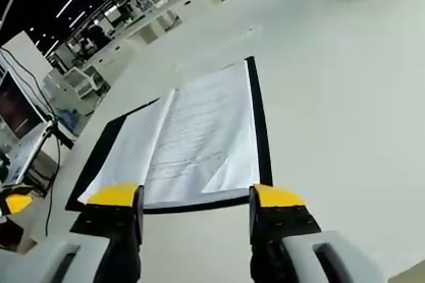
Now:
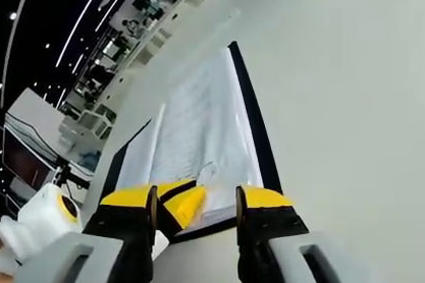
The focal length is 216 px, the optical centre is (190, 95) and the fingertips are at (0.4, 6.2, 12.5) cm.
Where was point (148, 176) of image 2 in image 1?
[152, 152]
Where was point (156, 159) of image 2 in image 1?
[162, 138]
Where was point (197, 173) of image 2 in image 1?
[202, 159]
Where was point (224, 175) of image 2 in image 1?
[230, 166]
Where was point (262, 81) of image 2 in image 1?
[271, 100]
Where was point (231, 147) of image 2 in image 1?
[239, 146]
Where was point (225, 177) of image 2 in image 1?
[230, 168]
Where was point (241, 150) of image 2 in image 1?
[246, 150]
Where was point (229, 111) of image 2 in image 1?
[241, 117]
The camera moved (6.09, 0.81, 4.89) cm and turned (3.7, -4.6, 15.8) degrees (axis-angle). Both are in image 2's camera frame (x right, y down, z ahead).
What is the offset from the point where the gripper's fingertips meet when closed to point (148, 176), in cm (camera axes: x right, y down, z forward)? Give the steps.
In image 1: (152, 152)
Lens distortion: small
Corrected for the turn = (152, 152) rotated by (-3.7, 4.6, -15.8) degrees = (188, 173)
Disparity in x = 188 − 148 = 40 px
Pixels from centre = 188 − 190 = -2 px
Depth = (focal length × move right − pixels from centre × move ahead) / disparity = (216 × 6.09 − (-2) × 4.89) / 40 = (1315.44 − (-9.78)) / 40 = 1325.22 / 40 = 33.1 cm
Right of the camera ≈ -7.0 cm
Down from the camera ≈ 13.4 cm
Offset = (right, down, depth) − fingertips = (-7.0, 13.4, 33.1) − (0.4, 6.2, 12.5) = (-7.4, 7.2, 20.6) cm
Between the fingers? no
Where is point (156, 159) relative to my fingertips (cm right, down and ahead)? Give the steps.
In image 1: (162, 138)
Lens distortion: small
Corrected for the turn = (162, 138) rotated by (-3.7, 4.6, -15.8) degrees = (194, 156)
Disparity in x = 194 − 156 = 38 px
Pixels from centre = 194 − 190 = 4 px
Depth = (focal length × move right − pixels from centre × move ahead) / disparity = (216 × 6.09 − 4 × 4.89) / 38 = (1315.44 − 19.56) / 38 = 1295.88 / 38 = 34.1 cm
Right of the camera ≈ -5.7 cm
Down from the camera ≈ 10.6 cm
Offset = (right, down, depth) − fingertips = (-5.7, 10.6, 34.1) − (0.4, 6.2, 12.5) = (-6.1, 4.4, 21.6) cm
Between the fingers? no
